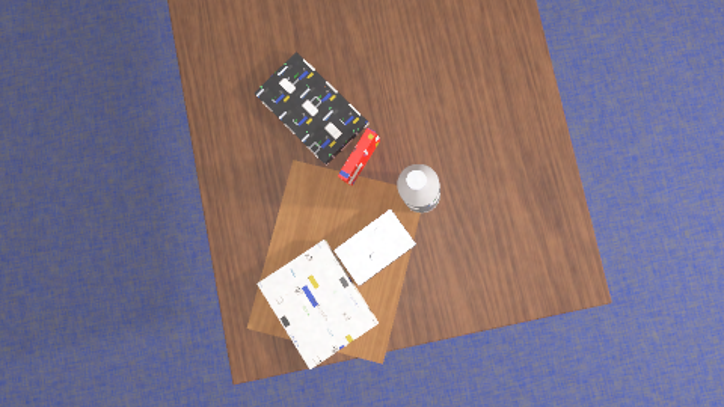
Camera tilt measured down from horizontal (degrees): 81
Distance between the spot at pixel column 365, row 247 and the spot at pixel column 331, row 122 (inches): 9.2
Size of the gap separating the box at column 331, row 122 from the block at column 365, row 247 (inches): 5.4
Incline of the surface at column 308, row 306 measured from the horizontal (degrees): 0
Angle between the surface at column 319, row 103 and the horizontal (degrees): 0
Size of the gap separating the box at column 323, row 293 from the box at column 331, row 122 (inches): 5.4
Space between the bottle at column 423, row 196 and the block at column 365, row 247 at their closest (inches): 1.0
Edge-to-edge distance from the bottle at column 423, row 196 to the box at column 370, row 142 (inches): 3.2
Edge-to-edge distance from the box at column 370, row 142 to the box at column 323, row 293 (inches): 4.2
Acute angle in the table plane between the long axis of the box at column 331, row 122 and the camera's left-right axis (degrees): 45
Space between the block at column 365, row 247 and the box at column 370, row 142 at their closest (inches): 3.1
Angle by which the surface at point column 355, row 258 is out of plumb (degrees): 90
